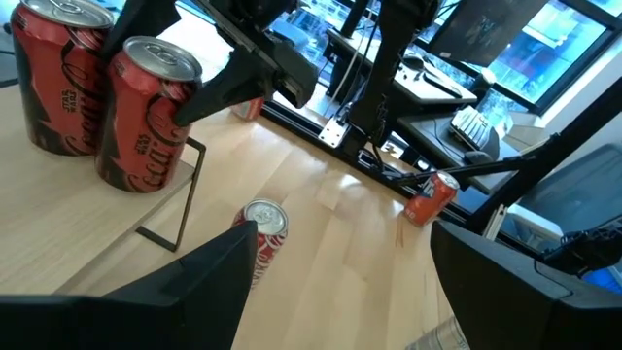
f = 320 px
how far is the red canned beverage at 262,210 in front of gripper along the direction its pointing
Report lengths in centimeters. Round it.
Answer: about 24cm
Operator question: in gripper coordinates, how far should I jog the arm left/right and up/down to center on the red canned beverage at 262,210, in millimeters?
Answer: left by 70mm and down by 105mm
